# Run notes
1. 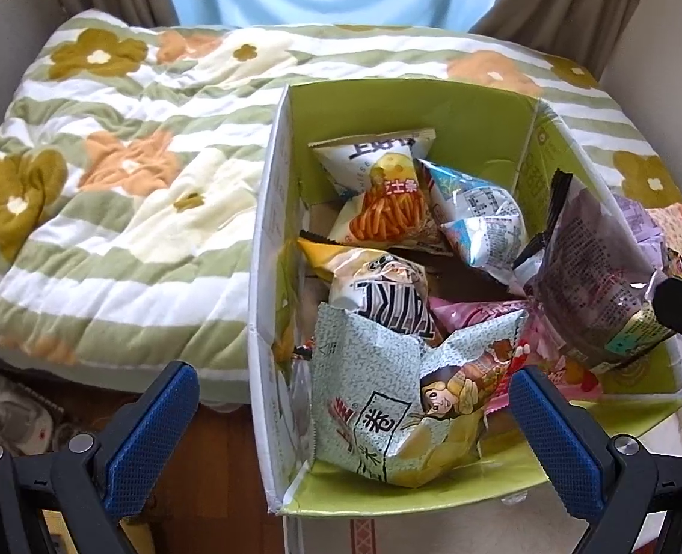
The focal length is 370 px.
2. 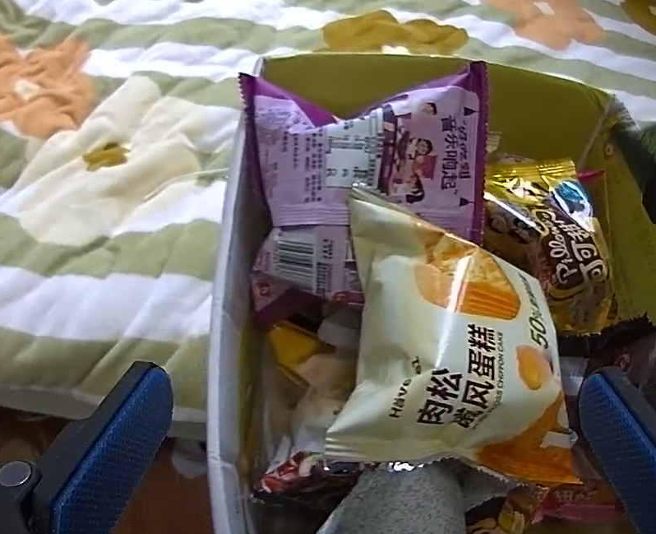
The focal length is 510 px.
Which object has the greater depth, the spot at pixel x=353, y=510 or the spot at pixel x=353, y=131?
My answer is the spot at pixel x=353, y=131.
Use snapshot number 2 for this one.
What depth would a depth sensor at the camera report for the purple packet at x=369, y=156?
About 19.8 cm.
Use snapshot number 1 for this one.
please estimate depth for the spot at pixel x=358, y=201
About 28.6 cm.
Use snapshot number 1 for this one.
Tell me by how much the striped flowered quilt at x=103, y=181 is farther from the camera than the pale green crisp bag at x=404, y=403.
Approximately 41.2 cm.
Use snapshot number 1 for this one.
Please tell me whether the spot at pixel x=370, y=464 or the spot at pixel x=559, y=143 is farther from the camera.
The spot at pixel x=559, y=143 is further.
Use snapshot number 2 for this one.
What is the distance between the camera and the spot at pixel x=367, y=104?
28.1 cm from the camera.
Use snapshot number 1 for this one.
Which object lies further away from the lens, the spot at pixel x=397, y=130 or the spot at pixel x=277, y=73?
That's the spot at pixel x=277, y=73.
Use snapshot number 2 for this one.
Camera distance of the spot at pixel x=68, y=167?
The spot at pixel x=68, y=167 sits about 53.2 cm away.
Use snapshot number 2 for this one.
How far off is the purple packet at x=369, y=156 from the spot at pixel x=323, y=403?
Just about 10.4 cm.
